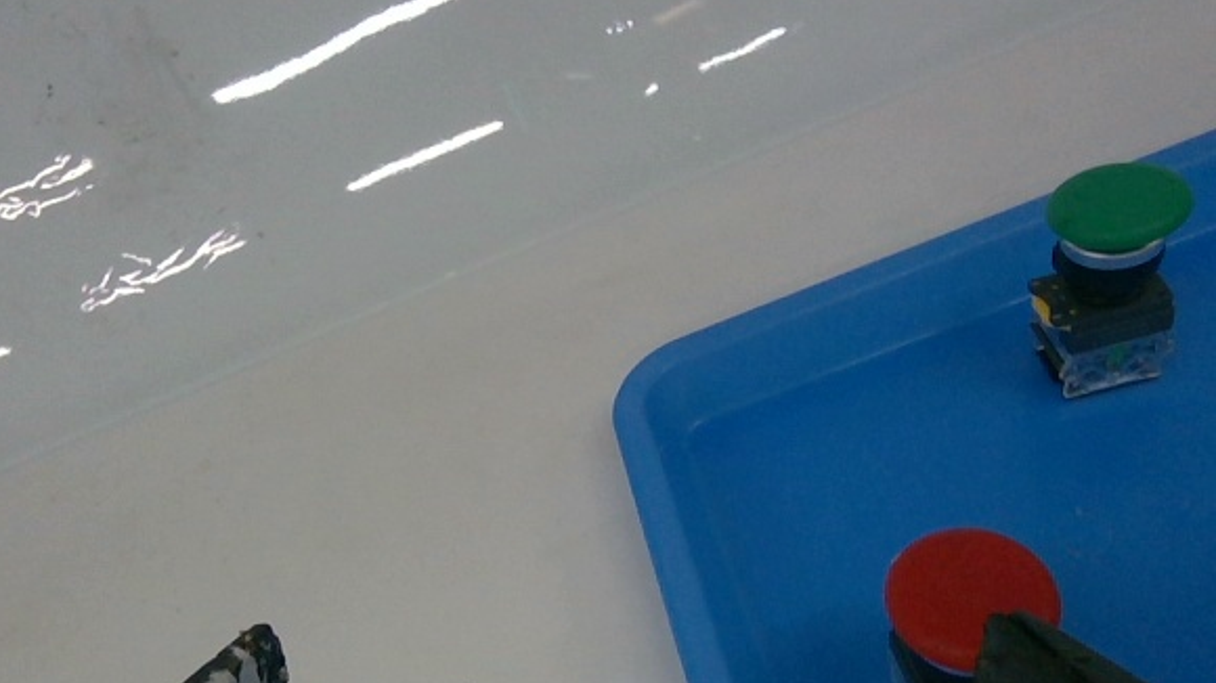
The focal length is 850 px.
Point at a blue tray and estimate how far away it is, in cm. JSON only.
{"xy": [873, 409], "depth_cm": 33.2}
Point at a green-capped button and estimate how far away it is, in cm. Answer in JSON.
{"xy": [1116, 208], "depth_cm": 25.4}
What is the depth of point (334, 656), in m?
0.354
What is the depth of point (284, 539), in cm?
41.2
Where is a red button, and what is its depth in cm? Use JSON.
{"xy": [957, 577], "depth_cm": 20.0}
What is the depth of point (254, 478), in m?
0.451
